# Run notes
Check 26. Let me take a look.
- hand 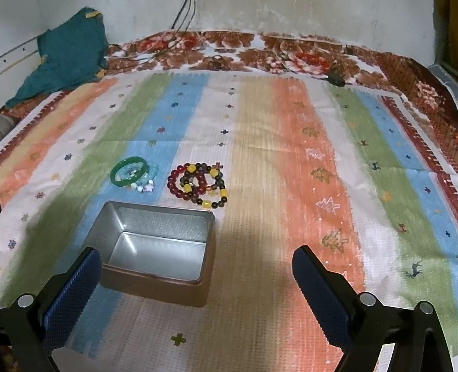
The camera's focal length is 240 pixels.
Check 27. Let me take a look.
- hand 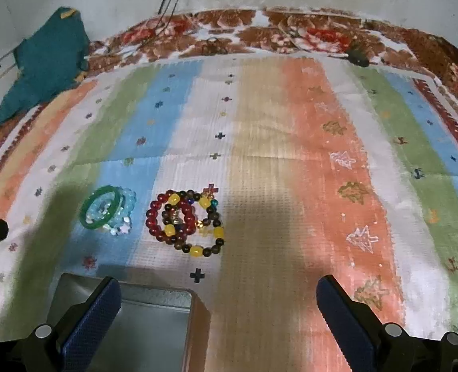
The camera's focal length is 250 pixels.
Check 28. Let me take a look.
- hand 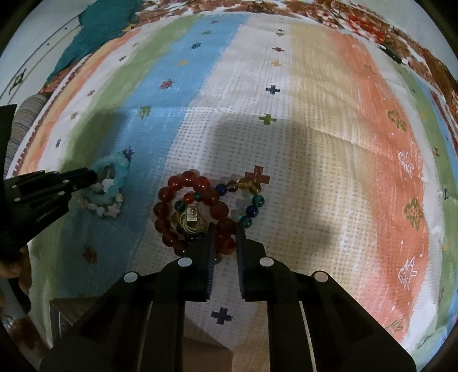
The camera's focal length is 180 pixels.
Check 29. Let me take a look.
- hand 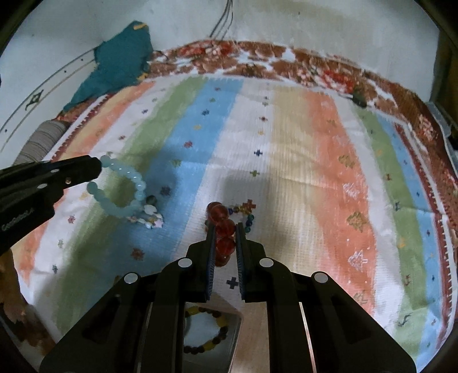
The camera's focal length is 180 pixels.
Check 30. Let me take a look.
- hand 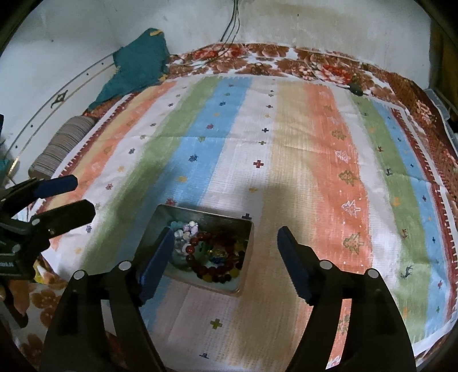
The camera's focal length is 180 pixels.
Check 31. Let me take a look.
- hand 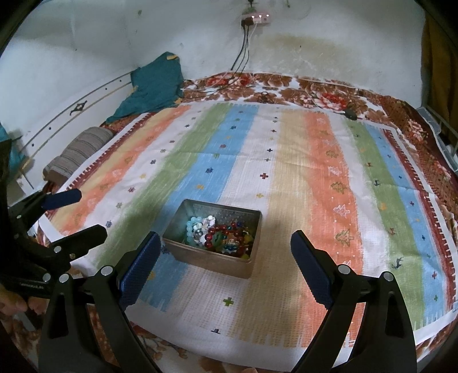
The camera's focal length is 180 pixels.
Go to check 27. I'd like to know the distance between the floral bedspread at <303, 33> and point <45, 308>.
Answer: My estimate is 0.903 m.
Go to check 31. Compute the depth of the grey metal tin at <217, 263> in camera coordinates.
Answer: Depth: 0.240 m.
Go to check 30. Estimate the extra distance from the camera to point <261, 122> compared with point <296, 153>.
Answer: Point <261, 122> sits 0.075 m further back.
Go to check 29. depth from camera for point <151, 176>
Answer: Around 0.300 m.
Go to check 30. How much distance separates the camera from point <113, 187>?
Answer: 0.352 m, roughly.
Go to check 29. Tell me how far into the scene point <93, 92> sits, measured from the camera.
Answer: Somewhere near 0.544 m.
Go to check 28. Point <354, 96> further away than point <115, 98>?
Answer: Nope
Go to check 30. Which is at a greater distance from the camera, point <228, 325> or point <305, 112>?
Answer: My answer is point <305, 112>.
